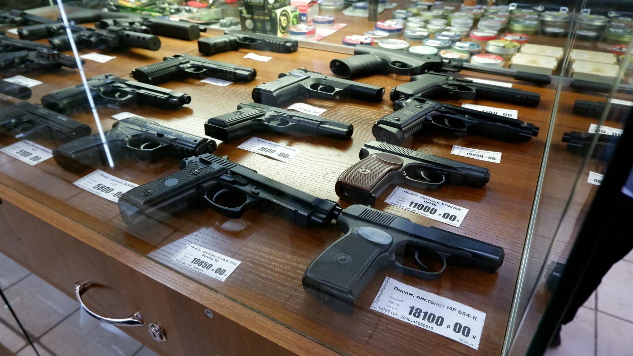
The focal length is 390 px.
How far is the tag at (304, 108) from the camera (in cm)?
64.7
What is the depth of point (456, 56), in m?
0.788
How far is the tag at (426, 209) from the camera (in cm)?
43.1
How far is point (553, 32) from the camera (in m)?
0.993
